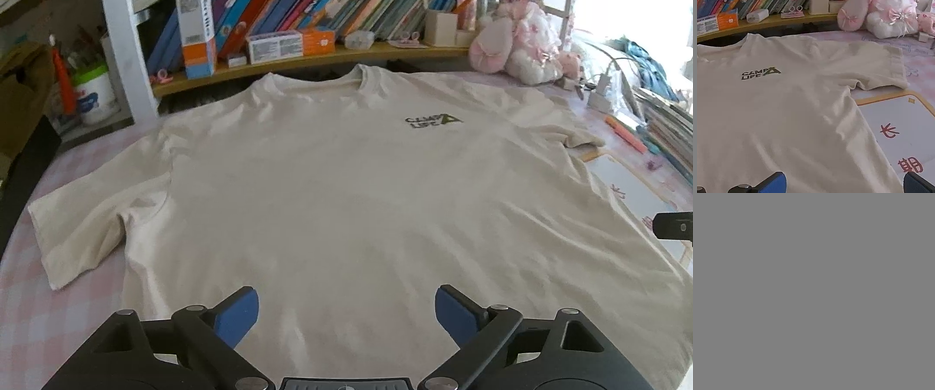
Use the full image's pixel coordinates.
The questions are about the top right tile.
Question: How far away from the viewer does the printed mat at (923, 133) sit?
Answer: 284 mm.

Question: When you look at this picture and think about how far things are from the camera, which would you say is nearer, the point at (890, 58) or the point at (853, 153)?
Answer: The point at (853, 153).

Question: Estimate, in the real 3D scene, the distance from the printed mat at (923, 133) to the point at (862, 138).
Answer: 100 mm.

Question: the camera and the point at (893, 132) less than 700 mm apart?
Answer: Yes.

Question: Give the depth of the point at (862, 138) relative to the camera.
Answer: 265 mm.

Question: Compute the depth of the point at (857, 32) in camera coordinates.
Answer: 586 mm.

